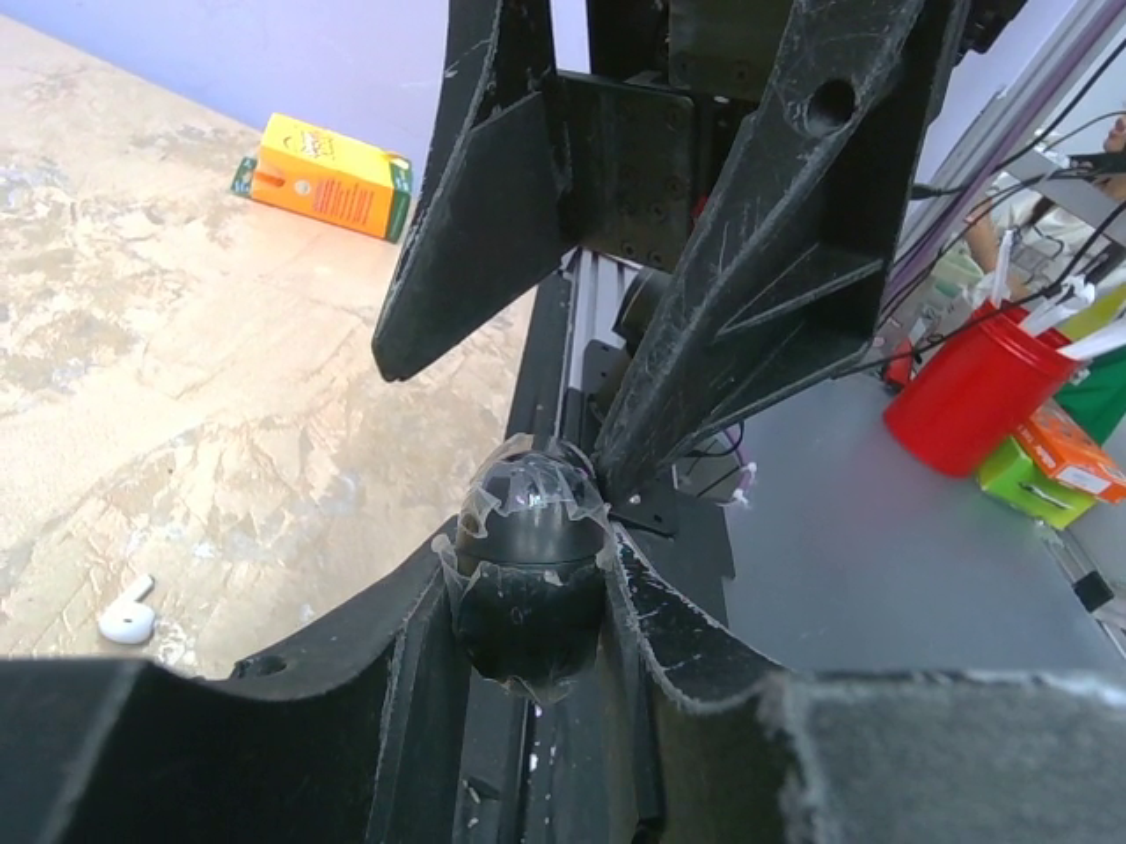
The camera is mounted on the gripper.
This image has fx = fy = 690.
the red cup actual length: 15.2cm
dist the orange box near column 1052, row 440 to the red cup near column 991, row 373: 10.7cm
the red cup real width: 10.0cm
